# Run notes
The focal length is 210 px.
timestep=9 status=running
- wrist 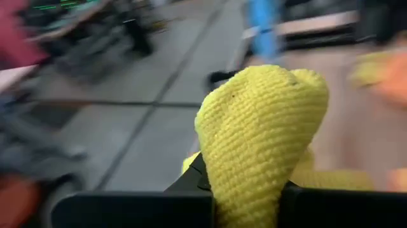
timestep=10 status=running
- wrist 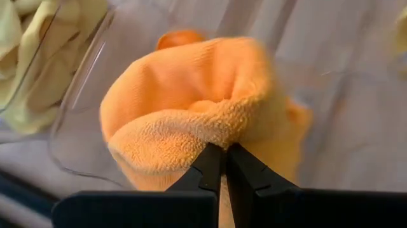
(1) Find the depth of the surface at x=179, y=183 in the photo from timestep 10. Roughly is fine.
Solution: The surface at x=179, y=183 in the photo from timestep 10 lies at roughly 0.06 meters from the camera.
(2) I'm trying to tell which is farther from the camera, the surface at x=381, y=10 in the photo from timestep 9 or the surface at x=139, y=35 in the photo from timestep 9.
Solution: Seen from the camera, of the surface at x=381, y=10 in the photo from timestep 9 and the surface at x=139, y=35 in the photo from timestep 9 the further one is the surface at x=139, y=35 in the photo from timestep 9.
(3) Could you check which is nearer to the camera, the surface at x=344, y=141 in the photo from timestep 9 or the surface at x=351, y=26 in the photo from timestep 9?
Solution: Of the surface at x=344, y=141 in the photo from timestep 9 and the surface at x=351, y=26 in the photo from timestep 9, the camera is closer to the surface at x=344, y=141 in the photo from timestep 9.
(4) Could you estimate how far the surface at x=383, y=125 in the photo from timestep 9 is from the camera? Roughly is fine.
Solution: From where the picture was taken, the surface at x=383, y=125 in the photo from timestep 9 is about 0.37 meters away.
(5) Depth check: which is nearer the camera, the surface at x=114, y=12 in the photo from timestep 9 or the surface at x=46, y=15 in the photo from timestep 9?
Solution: Measured from the camera, the closer of the surface at x=114, y=12 in the photo from timestep 9 and the surface at x=46, y=15 in the photo from timestep 9 is the surface at x=46, y=15 in the photo from timestep 9.
